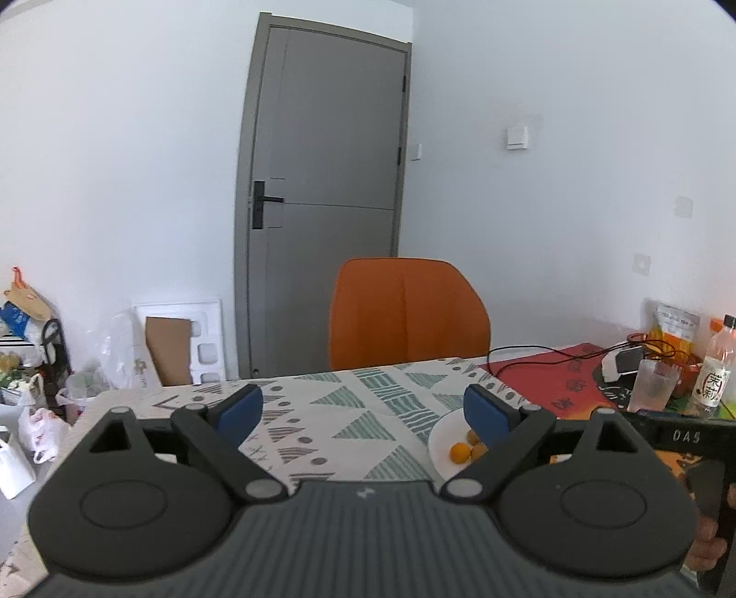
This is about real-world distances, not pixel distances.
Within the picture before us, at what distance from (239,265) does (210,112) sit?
774 mm

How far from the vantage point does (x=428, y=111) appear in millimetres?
1511

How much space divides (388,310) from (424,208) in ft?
3.071

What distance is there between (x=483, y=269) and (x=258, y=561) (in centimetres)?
134.7

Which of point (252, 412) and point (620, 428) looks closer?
point (620, 428)

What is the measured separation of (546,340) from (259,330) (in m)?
1.333

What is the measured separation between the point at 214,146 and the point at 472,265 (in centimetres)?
129.0

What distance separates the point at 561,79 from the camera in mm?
807

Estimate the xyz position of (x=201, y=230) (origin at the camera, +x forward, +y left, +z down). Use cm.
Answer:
(146.3, 77.9, -36.5)

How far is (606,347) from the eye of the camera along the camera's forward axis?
2.620 feet

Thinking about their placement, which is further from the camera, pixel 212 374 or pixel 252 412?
pixel 212 374

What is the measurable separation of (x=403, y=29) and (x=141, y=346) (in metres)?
2.217

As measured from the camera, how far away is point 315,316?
71.03 inches

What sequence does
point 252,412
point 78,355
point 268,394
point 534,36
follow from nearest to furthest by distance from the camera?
point 252,412 < point 268,394 < point 534,36 < point 78,355

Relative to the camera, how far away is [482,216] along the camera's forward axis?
126.4cm

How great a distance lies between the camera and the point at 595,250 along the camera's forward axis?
2.689 ft

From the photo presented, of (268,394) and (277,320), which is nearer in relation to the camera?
(268,394)

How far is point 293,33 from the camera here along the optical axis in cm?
131.8

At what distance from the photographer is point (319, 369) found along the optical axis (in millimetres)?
1879

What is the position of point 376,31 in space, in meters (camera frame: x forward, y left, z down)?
(1.466, -0.060, -1.561)

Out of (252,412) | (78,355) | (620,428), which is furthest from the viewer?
(78,355)

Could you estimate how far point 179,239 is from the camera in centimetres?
143.1

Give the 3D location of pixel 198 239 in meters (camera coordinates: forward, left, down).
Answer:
(1.469, 0.794, -0.322)
